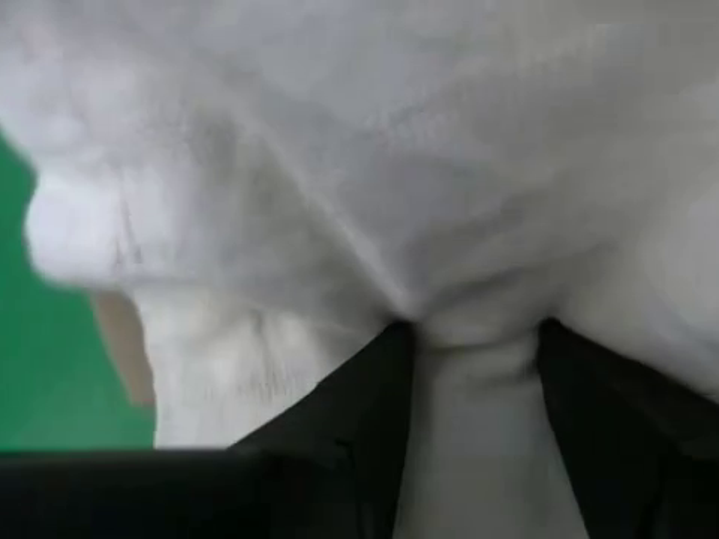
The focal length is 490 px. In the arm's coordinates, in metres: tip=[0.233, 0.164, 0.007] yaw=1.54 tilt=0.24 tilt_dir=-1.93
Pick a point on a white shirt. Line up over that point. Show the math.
White shirt: at (472, 352)
Where the gripper would land: (473, 354)
Offset right in the image ≈ 0.000 m
Offset up in the image ≈ 0.001 m
Image right, in the arm's axes = (cos(yaw), sin(yaw)) = (cos(1.54), sin(1.54)) = (0.031, 1.000)
Image up, in the arm's axes = (-sin(yaw), cos(yaw)) = (-1.000, 0.031)
Move = offset right * image right + offset up * image up = 0.000 * (0.031, 1.000) + 0.001 * (-1.000, 0.031) = (-0.001, 0.000) m
New position = tip + move = (0.233, 0.164) + (-0.001, 0.000) = (0.232, 0.164) m
Distance to move = sqrt((-0.001)^2 + 0.000^2) = 0.001 m
Lined up already (within 0.02 m)? 0.001 < 0.02, so yes
